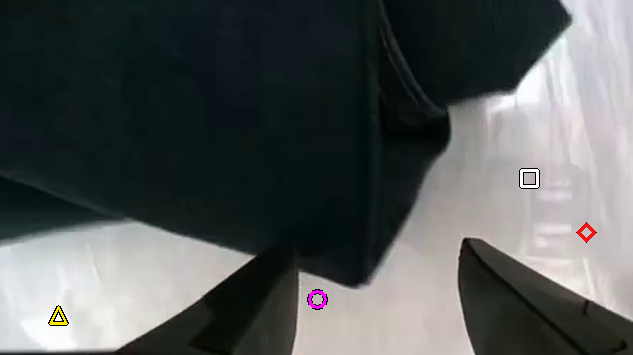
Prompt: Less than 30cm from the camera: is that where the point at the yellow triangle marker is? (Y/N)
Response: Y.

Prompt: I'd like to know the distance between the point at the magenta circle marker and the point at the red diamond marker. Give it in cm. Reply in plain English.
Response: The 3D distance between the point at the magenta circle marker and the point at the red diamond marker comes to 8.9cm.

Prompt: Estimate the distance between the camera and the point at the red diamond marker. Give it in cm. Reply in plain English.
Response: From where the picture was taken, the point at the red diamond marker is about 13.8cm away.

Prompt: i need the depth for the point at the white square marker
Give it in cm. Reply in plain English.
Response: As far as I can tell, the point at the white square marker is 14.2cm from the camera.

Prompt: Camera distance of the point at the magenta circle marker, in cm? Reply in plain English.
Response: The point at the magenta circle marker is at a depth of 16.2cm.

